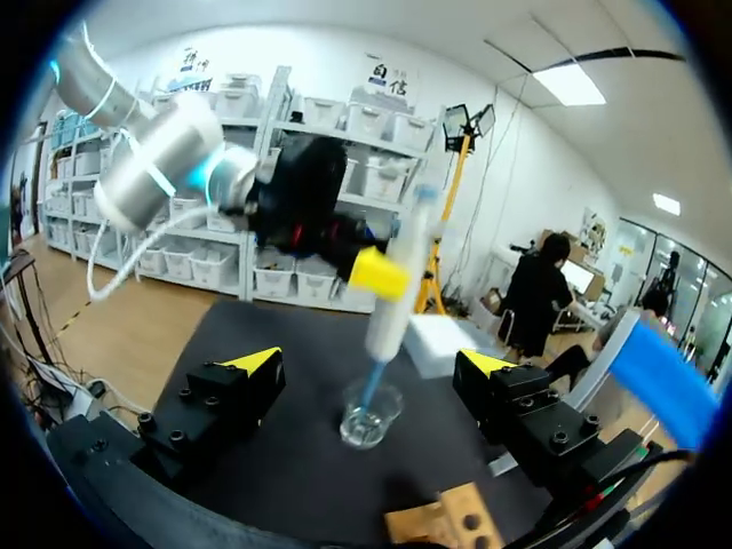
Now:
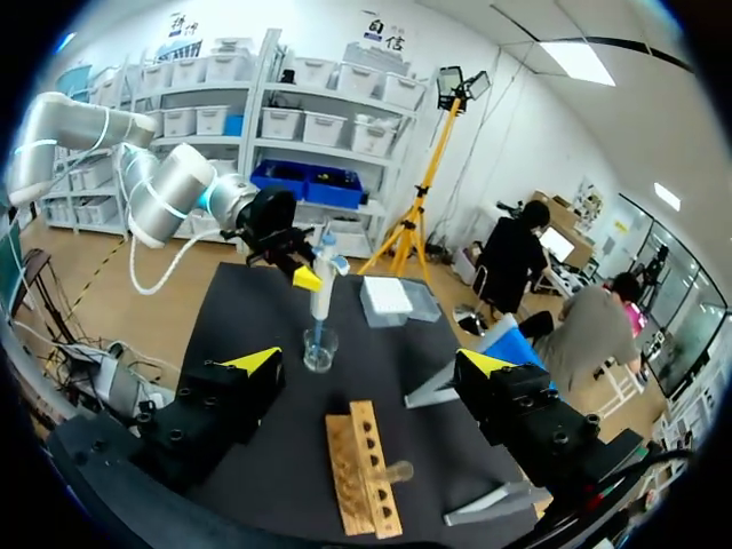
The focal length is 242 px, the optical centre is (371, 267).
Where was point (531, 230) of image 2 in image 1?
[554, 264]
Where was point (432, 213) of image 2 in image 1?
[446, 264]
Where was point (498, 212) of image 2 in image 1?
[512, 254]
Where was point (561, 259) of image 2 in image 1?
[582, 290]
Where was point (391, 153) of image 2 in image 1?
[403, 199]
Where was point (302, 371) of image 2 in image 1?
[339, 443]
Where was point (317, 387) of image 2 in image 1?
[367, 468]
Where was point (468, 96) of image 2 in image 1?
[476, 133]
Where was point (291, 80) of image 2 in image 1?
[300, 121]
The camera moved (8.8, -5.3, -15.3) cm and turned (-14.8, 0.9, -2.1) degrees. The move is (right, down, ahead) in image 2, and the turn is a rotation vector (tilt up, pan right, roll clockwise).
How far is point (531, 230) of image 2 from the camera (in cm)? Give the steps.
In image 1: (554, 264)
Lens distortion: too large to triangulate
Depth ≈ 137.1 cm
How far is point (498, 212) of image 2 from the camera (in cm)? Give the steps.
In image 1: (512, 254)
Lens distortion: too large to triangulate
Depth ≈ 205.2 cm
